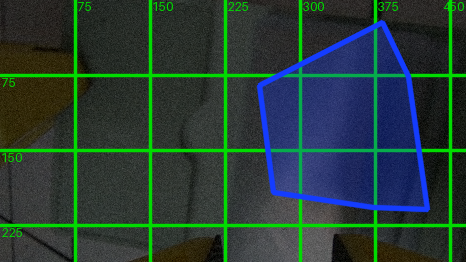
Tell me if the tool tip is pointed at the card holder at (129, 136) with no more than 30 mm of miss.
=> No.
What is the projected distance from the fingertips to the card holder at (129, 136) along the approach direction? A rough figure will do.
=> Roughly 69 mm.
